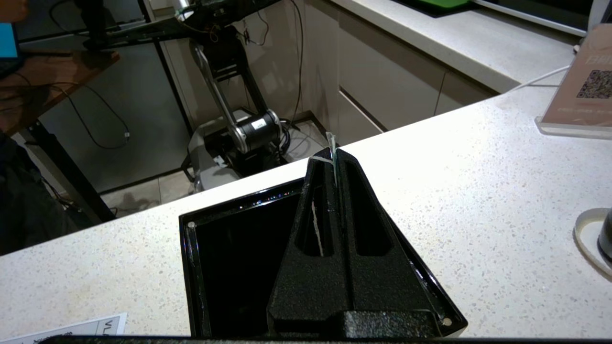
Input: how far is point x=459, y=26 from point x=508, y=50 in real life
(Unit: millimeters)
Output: 167
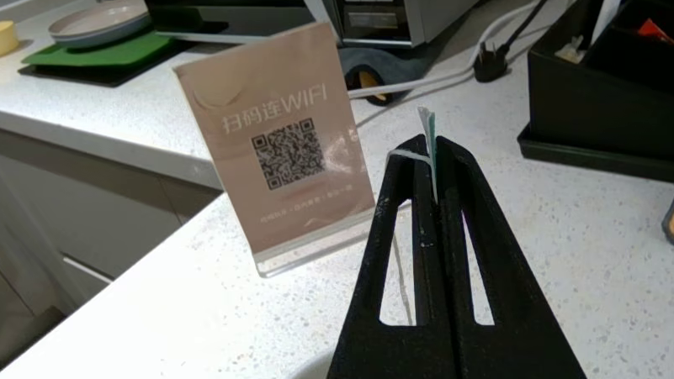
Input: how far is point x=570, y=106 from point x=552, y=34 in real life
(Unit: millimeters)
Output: 63
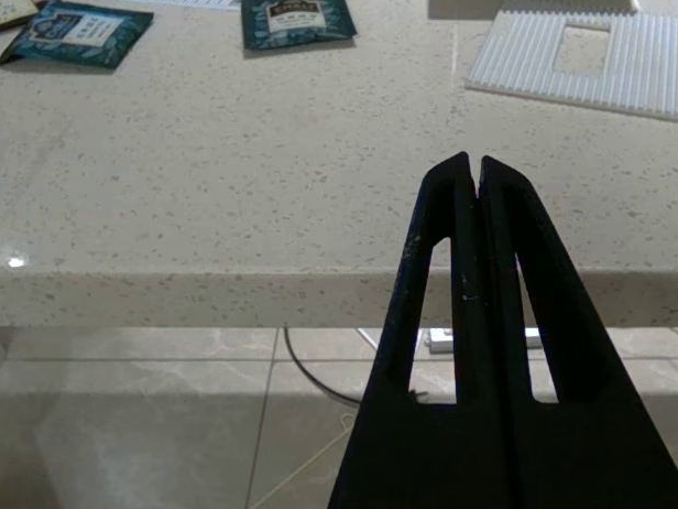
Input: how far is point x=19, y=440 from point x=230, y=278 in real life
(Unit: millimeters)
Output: 1138
